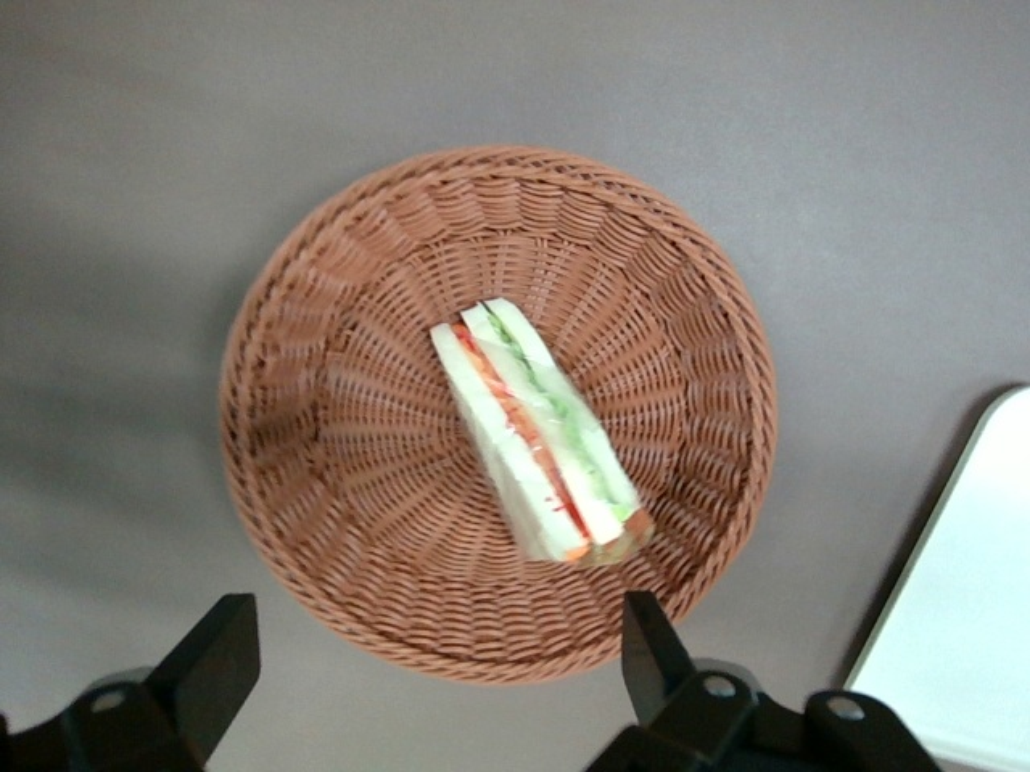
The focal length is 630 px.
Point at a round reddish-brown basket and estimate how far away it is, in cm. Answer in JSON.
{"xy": [322, 483], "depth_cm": 36.9}
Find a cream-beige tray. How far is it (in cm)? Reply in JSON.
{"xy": [966, 611], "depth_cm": 42.2}
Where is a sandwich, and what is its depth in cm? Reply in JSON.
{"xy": [538, 435], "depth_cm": 28.3}
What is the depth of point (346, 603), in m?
0.351
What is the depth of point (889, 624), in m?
0.414
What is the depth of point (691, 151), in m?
0.347
